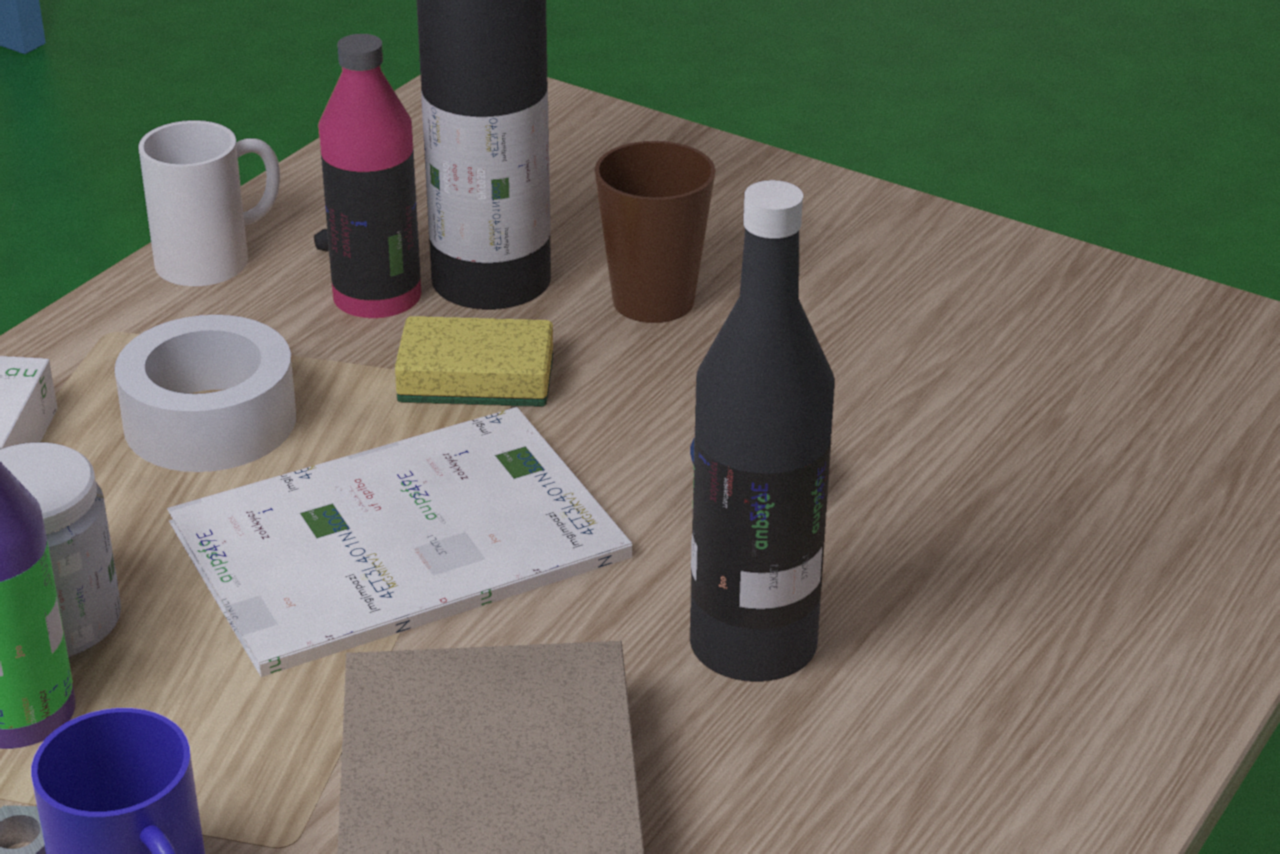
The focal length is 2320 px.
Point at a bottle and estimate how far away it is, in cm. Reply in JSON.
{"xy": [761, 462], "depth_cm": 125.4}
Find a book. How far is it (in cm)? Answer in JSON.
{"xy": [394, 539], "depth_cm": 143.2}
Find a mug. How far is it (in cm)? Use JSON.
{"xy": [200, 200], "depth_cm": 165.5}
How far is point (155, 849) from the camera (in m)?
1.118
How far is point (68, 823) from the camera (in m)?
1.123
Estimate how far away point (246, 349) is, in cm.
155.5
